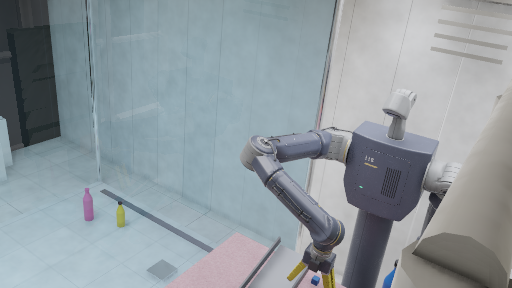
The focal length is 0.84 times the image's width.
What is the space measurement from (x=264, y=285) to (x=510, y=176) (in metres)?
1.308

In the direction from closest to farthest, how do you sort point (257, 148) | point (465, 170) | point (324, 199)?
point (465, 170) < point (257, 148) < point (324, 199)

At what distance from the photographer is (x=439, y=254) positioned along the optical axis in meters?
0.212

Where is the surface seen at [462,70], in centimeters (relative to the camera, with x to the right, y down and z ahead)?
(102.2, -36.4, 213.1)

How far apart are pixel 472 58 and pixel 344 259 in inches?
59.78

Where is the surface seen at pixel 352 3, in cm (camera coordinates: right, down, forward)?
(52.4, -76.3, 234.0)

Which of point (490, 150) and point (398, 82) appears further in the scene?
point (398, 82)

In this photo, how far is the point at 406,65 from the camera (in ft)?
7.469

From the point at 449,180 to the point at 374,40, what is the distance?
107.2cm

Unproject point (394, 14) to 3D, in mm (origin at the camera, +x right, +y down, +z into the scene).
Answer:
(719, -672, 2234)

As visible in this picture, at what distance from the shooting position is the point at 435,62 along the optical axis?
2.191 meters

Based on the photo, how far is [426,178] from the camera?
5.095 feet

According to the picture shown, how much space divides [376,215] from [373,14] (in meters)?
1.149

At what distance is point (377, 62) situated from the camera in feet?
7.740

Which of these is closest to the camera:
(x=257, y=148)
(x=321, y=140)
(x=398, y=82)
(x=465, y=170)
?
(x=465, y=170)

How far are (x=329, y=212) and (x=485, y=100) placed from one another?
117.4 cm

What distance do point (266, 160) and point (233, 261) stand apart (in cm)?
55.6

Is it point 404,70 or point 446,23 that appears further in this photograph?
point 404,70

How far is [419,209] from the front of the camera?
247.6 cm

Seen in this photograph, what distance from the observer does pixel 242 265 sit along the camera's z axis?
1708mm

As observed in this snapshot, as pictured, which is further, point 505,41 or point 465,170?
point 505,41

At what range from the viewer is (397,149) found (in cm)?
156.8

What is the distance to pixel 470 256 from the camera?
203 millimetres
